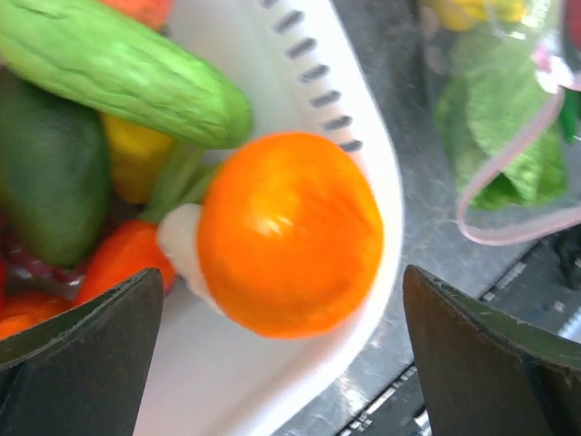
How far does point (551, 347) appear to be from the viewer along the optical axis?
3.06 inches

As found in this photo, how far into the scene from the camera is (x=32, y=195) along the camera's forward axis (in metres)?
0.186

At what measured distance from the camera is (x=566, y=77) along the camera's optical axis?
210 mm

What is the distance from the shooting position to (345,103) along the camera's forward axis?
182mm

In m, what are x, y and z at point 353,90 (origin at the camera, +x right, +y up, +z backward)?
(0.027, 0.055, -0.183)

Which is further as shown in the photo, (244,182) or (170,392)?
(170,392)

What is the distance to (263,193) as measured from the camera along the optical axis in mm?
160

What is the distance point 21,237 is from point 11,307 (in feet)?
0.120

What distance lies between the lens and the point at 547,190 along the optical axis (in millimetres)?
303

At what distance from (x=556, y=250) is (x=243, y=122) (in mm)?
437

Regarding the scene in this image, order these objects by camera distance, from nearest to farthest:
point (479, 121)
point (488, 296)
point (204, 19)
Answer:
1. point (204, 19)
2. point (479, 121)
3. point (488, 296)

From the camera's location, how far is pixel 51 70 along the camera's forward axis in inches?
6.35

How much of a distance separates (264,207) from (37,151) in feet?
0.341

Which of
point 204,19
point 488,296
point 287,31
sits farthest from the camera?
point 488,296

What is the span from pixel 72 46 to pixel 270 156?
3.36 inches

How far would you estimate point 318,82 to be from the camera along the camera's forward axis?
18.3cm

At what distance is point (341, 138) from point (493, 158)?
125 mm

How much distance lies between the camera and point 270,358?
20.8cm

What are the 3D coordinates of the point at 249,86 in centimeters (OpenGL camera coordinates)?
(-2.1, 6.7, -21.8)

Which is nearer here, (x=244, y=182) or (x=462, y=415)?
(x=462, y=415)

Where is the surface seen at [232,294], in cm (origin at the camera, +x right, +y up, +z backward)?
(-2.3, -3.0, -16.7)

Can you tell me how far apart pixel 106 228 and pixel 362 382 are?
264 mm

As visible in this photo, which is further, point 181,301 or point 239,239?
point 181,301
